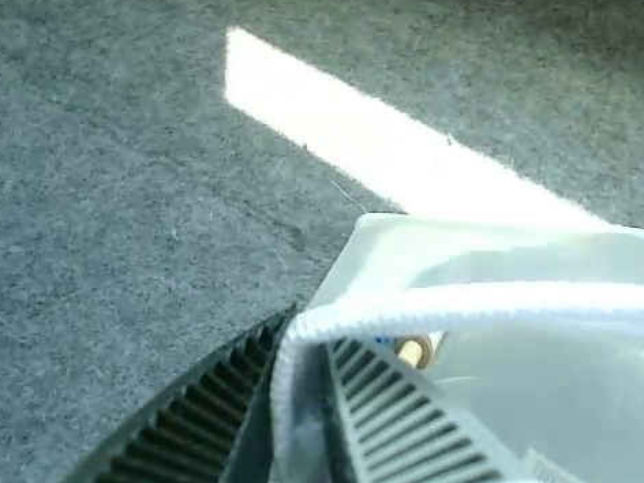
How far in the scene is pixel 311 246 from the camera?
0.304 meters

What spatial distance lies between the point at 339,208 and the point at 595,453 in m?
0.159

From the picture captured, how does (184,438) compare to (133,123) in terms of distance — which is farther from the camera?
(133,123)

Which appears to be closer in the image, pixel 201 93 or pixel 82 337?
pixel 82 337

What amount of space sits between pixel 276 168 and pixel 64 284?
117 millimetres

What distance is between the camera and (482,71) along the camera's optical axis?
352 millimetres

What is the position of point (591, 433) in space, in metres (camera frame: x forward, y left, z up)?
(0.266, -0.115, -0.082)

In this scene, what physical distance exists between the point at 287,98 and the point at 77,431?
0.196m

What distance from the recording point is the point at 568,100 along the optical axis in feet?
1.137

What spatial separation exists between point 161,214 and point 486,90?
7.52 inches

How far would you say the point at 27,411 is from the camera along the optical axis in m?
0.267

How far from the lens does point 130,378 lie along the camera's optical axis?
10.82 inches

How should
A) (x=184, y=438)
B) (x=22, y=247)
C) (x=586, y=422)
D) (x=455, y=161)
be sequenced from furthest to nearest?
(x=455, y=161)
(x=22, y=247)
(x=586, y=422)
(x=184, y=438)

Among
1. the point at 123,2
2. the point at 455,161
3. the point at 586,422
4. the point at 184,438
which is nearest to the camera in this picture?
the point at 184,438

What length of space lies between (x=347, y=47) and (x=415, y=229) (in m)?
0.122

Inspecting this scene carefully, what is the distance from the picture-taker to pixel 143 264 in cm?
29.7

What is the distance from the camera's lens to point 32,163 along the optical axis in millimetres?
316

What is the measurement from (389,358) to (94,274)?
216 millimetres

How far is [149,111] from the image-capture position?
332mm

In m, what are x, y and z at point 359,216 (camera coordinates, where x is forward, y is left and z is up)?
(0.311, -0.019, 0.013)

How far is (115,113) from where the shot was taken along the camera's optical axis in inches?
12.99

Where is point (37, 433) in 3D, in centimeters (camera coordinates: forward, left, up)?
(26.4, 12.1, -8.2)

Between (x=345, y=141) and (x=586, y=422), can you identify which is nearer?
(x=586, y=422)
